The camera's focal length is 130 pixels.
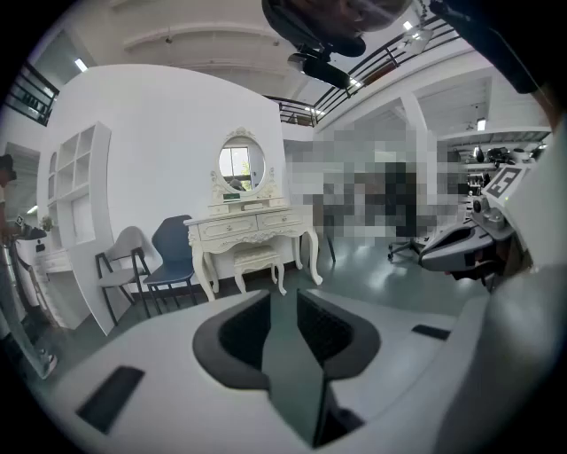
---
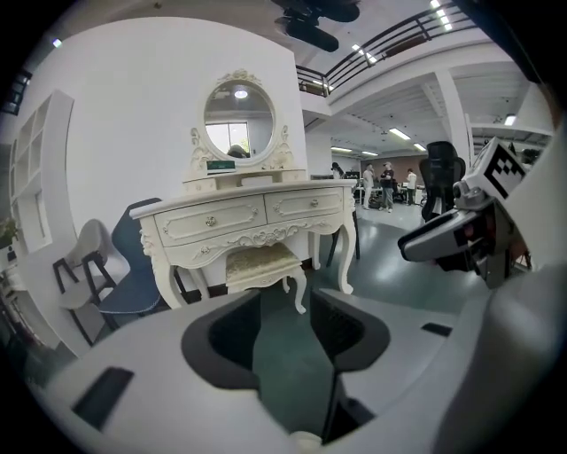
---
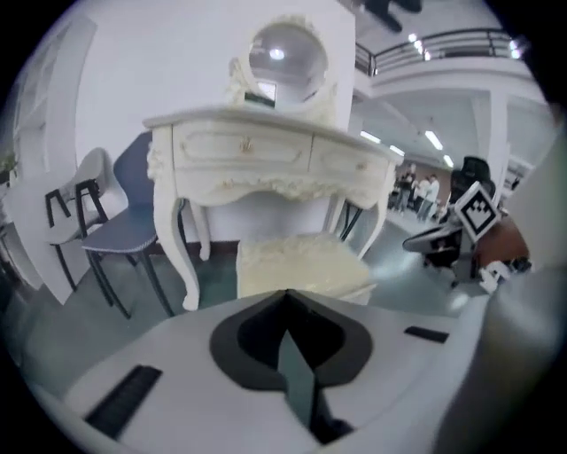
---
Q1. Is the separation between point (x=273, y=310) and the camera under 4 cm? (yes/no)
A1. no

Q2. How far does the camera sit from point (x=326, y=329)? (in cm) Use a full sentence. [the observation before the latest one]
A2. The depth of point (x=326, y=329) is 7.4 cm.

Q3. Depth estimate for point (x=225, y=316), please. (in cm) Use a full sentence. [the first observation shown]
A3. The camera sees point (x=225, y=316) at a depth of 6.0 cm.

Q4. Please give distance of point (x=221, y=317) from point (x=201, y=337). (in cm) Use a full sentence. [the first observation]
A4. Going straight from point (x=221, y=317) to point (x=201, y=337) covers 1.6 cm.

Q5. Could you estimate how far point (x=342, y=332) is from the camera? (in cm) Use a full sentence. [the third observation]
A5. The camera is separated from point (x=342, y=332) by 5.1 cm.

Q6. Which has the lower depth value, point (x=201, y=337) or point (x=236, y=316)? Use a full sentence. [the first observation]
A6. Out of point (x=201, y=337) and point (x=236, y=316), closest to the camera is point (x=201, y=337).

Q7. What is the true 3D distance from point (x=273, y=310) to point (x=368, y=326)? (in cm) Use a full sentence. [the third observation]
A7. The distance separating point (x=273, y=310) and point (x=368, y=326) is roughly 6.1 cm.

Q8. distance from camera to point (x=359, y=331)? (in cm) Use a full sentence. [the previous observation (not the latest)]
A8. The distance from the camera to point (x=359, y=331) is 4.9 cm.

